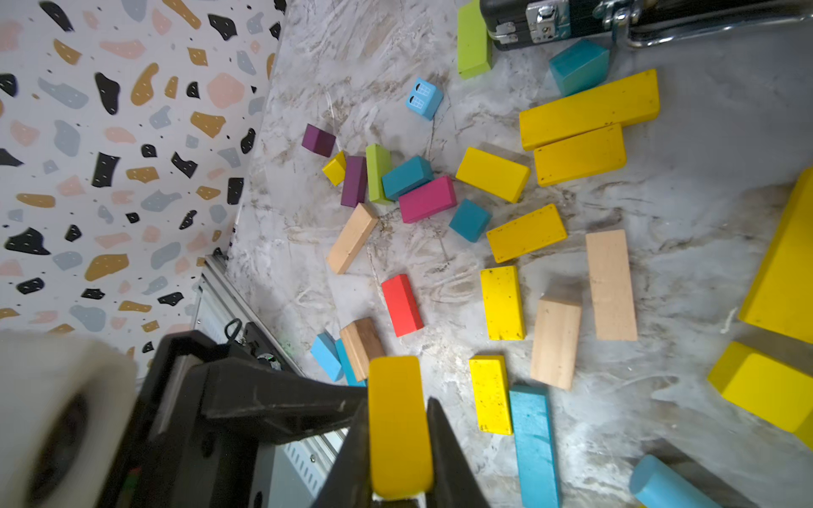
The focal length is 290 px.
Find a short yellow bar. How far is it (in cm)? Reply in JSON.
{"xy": [402, 471], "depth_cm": 6.6}
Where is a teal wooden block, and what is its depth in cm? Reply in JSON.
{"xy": [580, 66], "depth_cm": 20.0}
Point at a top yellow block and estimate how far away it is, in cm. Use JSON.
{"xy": [625, 103], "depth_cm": 20.4}
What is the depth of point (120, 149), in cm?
45.0
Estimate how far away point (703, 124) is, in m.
0.19
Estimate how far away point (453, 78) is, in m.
0.30
